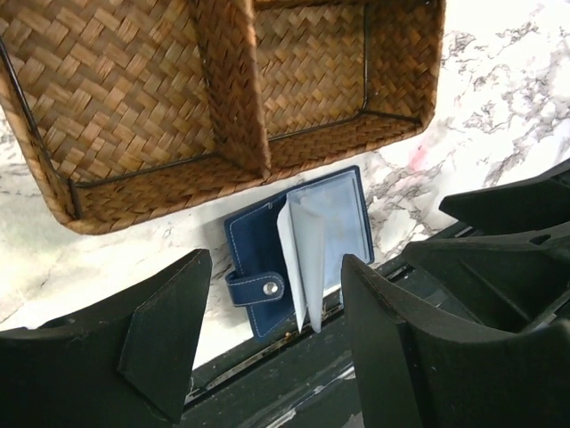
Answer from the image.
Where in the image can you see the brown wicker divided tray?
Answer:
(134, 97)
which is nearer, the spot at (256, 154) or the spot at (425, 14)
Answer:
The spot at (256, 154).
